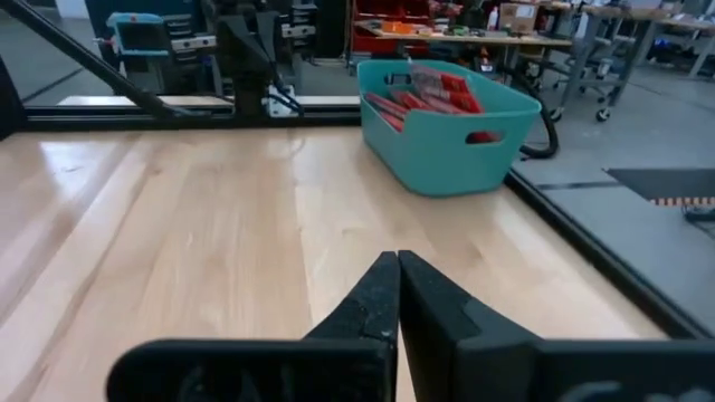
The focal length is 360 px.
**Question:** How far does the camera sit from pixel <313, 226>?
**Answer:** 408 millimeters

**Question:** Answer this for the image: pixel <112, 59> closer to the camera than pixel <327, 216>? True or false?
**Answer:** false

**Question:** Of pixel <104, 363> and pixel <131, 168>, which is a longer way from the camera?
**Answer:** pixel <131, 168>

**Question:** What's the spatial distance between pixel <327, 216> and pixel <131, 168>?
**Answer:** 288 millimeters

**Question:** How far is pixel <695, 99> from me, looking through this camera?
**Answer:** 4262 millimeters

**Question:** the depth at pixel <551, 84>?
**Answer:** 3898 millimeters

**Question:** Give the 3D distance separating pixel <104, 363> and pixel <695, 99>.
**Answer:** 5949 millimeters

